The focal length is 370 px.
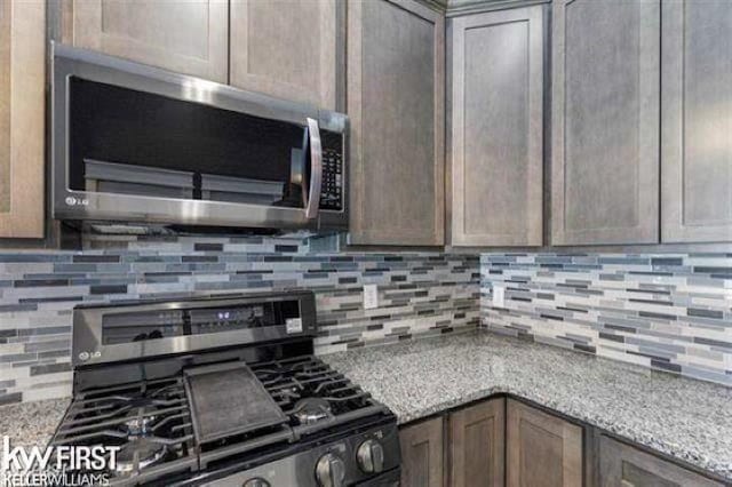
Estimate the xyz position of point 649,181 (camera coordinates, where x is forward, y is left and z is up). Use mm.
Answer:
(1142, -865, 191)

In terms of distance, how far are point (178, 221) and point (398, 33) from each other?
3.50 feet

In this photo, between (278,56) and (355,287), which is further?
(355,287)

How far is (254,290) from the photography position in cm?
145

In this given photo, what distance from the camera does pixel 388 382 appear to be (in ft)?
4.20

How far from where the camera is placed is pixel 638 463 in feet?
3.14

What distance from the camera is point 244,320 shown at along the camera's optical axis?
1.36 metres

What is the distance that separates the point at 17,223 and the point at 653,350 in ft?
6.62

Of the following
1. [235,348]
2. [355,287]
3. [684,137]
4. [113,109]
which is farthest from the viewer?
[355,287]

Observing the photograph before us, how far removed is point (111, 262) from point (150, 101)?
0.58 meters

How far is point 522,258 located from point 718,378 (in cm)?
85

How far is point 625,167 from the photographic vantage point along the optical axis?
47.2 inches

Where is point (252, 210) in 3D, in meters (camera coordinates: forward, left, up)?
(1.06, 0.32, 0.09)

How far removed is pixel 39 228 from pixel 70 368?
549 millimetres

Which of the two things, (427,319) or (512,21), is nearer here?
(512,21)

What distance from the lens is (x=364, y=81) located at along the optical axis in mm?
1345

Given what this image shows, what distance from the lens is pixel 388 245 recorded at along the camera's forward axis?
4.61ft

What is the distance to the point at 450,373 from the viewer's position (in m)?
1.38

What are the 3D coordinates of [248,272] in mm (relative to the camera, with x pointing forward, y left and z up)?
(1448, 455, -113)

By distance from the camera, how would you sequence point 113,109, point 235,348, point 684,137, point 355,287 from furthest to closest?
point 355,287, point 235,348, point 684,137, point 113,109

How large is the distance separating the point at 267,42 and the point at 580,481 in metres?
1.60

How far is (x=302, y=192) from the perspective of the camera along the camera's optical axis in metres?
1.14
